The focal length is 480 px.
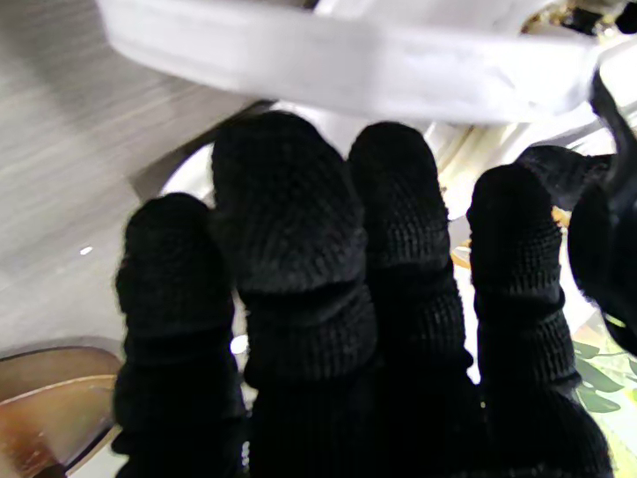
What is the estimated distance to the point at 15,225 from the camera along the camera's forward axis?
0.459 feet

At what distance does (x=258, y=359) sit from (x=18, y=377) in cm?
14.2

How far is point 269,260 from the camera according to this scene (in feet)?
0.209

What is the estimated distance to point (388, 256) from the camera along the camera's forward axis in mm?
87

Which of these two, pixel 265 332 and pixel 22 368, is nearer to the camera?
pixel 265 332

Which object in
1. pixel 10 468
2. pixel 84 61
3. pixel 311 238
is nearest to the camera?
pixel 311 238

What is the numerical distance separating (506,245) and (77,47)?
10.1cm

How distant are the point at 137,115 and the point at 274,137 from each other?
0.083 metres

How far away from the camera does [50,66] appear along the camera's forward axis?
0.363 ft

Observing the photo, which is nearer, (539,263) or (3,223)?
(539,263)

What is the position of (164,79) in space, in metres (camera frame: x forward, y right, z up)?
(0.131, -0.039, 0.041)

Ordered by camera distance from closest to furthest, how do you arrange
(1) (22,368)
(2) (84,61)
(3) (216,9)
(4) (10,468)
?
(3) (216,9)
(2) (84,61)
(1) (22,368)
(4) (10,468)

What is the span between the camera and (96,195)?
0.149m

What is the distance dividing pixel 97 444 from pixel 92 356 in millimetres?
77

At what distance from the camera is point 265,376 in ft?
0.243

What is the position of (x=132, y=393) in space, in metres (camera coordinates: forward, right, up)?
(0.096, -0.034, -0.029)

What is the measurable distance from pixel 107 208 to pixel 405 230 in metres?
0.105

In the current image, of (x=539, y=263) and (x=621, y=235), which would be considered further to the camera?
(x=539, y=263)

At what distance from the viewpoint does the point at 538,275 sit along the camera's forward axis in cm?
9.8

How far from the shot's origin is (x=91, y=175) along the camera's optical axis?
142 mm

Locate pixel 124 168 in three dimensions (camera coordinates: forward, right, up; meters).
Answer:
(0.147, -0.054, 0.020)

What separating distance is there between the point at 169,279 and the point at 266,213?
33 millimetres

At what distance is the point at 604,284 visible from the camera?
0.074 meters
